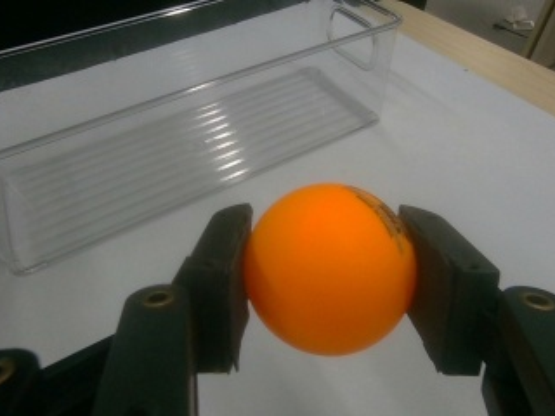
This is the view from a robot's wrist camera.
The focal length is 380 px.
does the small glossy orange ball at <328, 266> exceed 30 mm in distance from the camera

yep

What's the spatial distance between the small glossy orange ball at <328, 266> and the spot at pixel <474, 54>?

Taking depth into account, the small glossy orange ball at <328, 266> and the spot at pixel <474, 54> are 397 mm apart.

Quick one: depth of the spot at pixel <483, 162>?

The distance between the lens and the spot at pixel <483, 162> is 245 mm.

